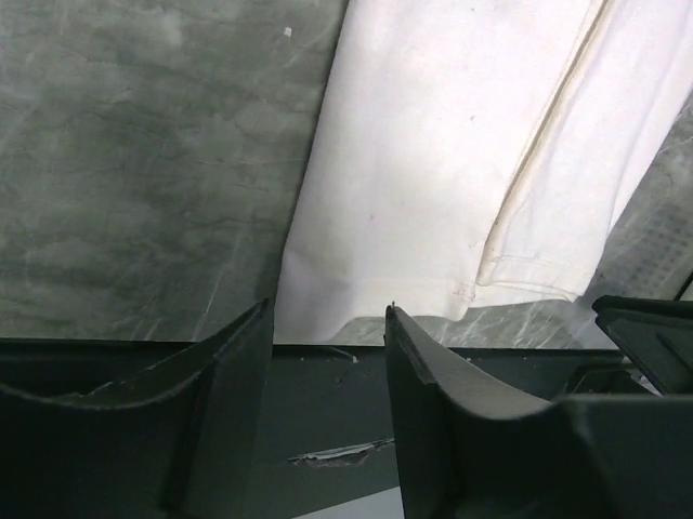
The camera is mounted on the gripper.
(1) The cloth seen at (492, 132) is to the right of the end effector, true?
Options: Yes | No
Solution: Yes
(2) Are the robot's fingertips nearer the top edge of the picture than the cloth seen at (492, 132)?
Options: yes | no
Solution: no
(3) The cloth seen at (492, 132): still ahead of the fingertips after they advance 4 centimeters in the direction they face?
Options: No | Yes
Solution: Yes
